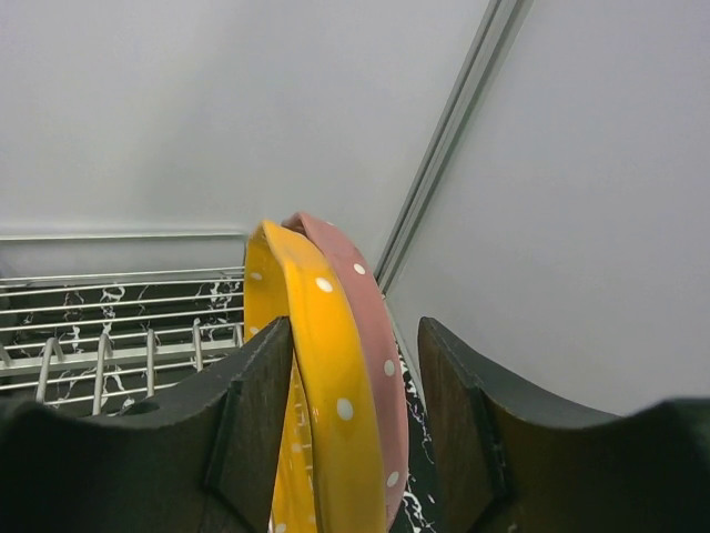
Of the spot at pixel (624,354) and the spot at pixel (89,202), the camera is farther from the spot at pixel (89,202).
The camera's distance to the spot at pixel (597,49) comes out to 37 cm.
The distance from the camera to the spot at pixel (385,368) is 18 cm.
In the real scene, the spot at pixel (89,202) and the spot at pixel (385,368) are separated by 45 cm, point to point.
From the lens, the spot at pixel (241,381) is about 9 cm away.
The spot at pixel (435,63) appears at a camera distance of 48 cm.
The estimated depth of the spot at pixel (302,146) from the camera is 51 cm.
